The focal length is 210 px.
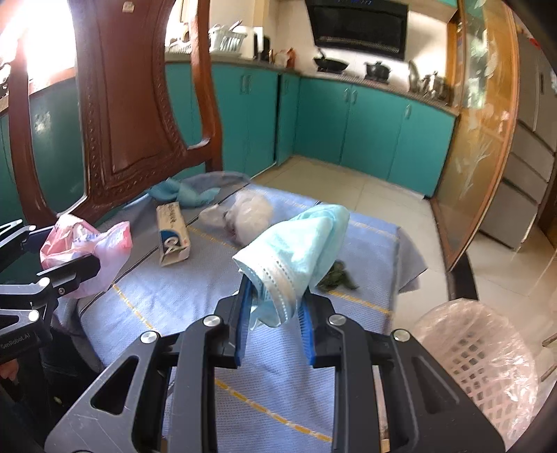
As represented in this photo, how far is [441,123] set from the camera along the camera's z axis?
3.539ft

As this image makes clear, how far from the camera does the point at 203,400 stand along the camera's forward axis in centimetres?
4.1

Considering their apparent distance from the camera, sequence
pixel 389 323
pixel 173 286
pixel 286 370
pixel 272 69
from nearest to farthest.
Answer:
pixel 286 370 → pixel 389 323 → pixel 173 286 → pixel 272 69

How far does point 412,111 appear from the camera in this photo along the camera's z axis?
3.804 feet

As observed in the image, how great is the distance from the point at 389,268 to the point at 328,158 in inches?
62.06

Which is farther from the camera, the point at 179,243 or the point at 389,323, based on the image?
the point at 179,243

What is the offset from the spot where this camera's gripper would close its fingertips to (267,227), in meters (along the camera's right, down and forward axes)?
(-0.012, -0.034, 0.149)

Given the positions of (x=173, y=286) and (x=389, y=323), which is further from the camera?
(x=173, y=286)

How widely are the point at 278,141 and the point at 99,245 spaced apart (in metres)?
1.49

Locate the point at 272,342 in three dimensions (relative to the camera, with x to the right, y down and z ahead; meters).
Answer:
(-0.004, 0.114, 0.187)

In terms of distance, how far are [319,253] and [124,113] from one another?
0.34 m

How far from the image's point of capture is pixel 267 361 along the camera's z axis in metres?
0.17

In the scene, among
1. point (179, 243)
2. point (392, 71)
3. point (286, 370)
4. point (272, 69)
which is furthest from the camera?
point (392, 71)

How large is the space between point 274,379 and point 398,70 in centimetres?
220.4

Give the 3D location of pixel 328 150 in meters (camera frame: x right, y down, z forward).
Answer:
(0.428, -0.621, 1.652)

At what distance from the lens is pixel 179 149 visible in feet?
1.15

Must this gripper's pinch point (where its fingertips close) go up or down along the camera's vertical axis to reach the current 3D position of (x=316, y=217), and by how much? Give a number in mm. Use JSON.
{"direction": "up", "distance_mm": 41}

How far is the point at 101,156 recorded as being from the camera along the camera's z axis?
223 mm

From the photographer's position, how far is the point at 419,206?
1355 mm

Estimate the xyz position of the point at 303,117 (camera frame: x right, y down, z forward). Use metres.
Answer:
(0.222, -0.891, 1.590)

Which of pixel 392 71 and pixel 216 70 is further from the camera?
pixel 392 71

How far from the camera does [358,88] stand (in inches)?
49.91

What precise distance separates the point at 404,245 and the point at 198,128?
86.1 centimetres

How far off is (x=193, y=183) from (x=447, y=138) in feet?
5.57

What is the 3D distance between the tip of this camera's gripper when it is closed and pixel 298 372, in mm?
103

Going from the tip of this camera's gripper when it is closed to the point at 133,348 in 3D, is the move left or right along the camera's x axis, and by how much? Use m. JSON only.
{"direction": "left", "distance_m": 0.051}

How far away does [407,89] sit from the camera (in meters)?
1.35
